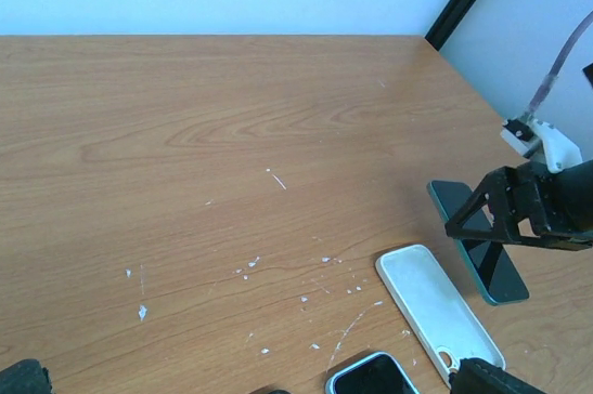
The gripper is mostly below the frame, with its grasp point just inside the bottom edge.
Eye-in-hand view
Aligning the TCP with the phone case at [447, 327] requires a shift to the right.
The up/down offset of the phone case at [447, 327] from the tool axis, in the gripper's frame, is 198 millimeters down.
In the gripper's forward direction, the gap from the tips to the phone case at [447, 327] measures 280 millimeters.
